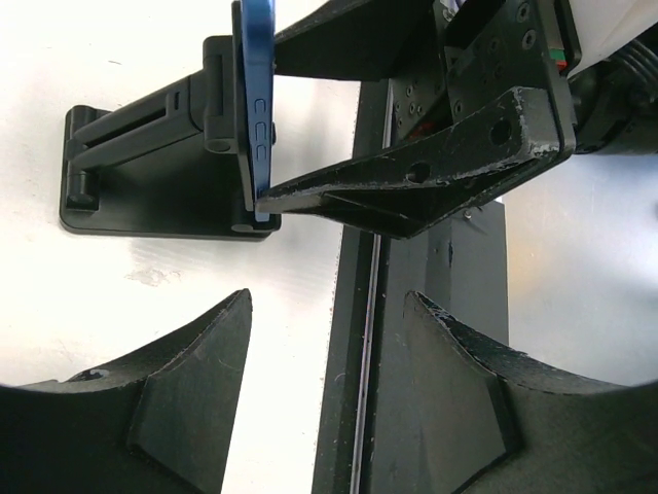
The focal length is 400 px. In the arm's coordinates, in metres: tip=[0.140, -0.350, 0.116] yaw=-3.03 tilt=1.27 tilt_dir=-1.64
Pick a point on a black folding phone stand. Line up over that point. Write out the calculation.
Black folding phone stand: pixel (158, 167)
Where the gripper would land: (237, 333)
Offset right in the image ≈ -0.056 m
Offset up in the image ≈ 0.089 m
Image right, in the arm's axes = (cos(yaw), sin(yaw)) = (cos(-3.03), sin(-3.03)) = (-0.994, -0.111)
Image up, in the arm's axes = (-sin(yaw), cos(yaw)) = (0.111, -0.994)
Move = offset right × image right + offset up × image up = -0.056 × (-0.994, -0.111) + 0.089 × (0.111, -0.994) = (0.066, -0.082) m
New position = tip + move = (0.140, -0.350) + (0.066, -0.082) = (0.206, -0.432) m
Length of the move = √(0.066² + (-0.082)²) = 0.105 m
Lined up before moving (within 0.02 m)? 0.105 ≥ 0.02, so no
